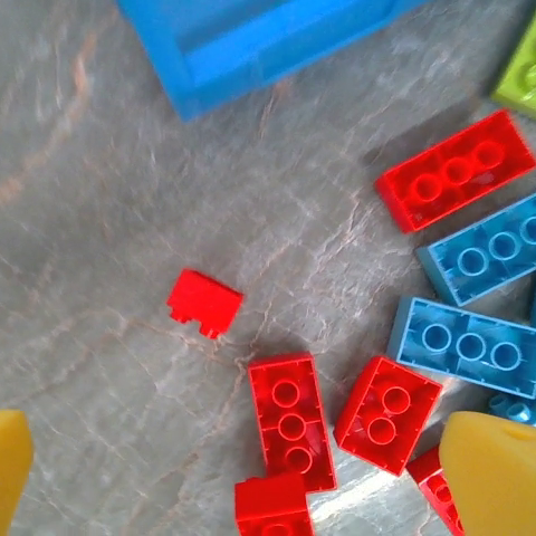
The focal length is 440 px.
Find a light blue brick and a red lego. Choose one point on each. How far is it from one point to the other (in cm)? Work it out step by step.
Light blue brick: at (533, 231), depth ≈ 20.6 cm
Red lego: at (421, 190), depth ≈ 21.2 cm
Gap across the image ≈ 5.5 cm
Depth gap = 21.2 − 20.6 = 0.6 cm
Straight-line distance = √(gap across the image² + depth gap²) = √(5.5² + 0.6²) = 5.5 cm
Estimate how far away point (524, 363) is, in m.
0.20
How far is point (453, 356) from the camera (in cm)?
20.5
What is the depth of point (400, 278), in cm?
22.8
